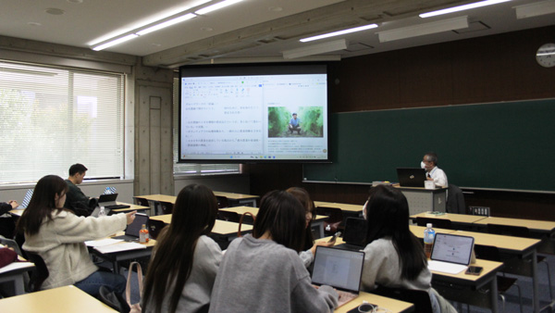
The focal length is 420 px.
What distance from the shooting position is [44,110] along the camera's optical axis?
7.31 meters

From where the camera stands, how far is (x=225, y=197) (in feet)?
23.5

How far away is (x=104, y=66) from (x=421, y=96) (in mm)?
5915

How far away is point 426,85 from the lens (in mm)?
7531

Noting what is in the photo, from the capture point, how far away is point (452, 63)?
23.8ft

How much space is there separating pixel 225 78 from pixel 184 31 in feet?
4.86

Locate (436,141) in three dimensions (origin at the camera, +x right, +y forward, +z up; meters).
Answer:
(2.71, 7.23, 0.26)

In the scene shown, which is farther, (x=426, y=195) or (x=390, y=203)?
(x=426, y=195)

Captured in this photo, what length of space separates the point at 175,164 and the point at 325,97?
3.63 meters

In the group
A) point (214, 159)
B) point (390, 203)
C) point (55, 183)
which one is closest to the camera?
point (390, 203)

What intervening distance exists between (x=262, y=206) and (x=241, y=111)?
6.35m

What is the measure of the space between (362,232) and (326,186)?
5511mm

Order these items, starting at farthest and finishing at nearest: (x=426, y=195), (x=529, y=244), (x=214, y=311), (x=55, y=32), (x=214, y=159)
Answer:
(x=214, y=159) → (x=55, y=32) → (x=426, y=195) → (x=529, y=244) → (x=214, y=311)

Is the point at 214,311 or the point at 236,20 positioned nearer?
the point at 214,311

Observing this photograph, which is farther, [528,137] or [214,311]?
[528,137]

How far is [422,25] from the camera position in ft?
20.7

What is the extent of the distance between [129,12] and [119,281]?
403cm

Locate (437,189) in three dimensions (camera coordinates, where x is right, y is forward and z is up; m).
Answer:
(2.16, 5.71, -0.44)

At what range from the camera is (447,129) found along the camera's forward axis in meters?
7.12

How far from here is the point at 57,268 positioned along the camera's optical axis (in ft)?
9.48

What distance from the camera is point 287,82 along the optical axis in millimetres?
7859

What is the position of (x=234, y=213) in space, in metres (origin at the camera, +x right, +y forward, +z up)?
(-0.54, 5.29, -0.71)

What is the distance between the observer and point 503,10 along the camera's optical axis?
18.6ft
